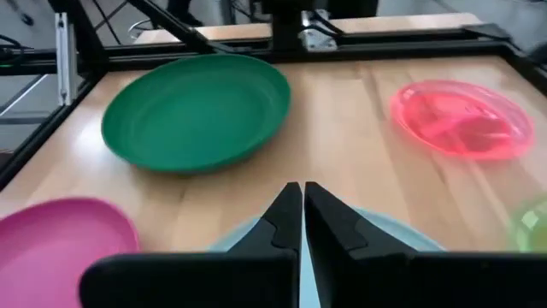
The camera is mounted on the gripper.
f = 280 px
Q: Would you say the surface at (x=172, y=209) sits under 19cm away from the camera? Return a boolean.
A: false
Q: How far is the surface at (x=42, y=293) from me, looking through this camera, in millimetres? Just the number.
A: 244
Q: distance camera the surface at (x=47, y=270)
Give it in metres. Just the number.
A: 0.26
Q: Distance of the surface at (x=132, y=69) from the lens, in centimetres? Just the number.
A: 53
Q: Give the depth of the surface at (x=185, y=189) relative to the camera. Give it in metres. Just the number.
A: 0.31
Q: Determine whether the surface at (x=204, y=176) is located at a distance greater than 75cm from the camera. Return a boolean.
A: false
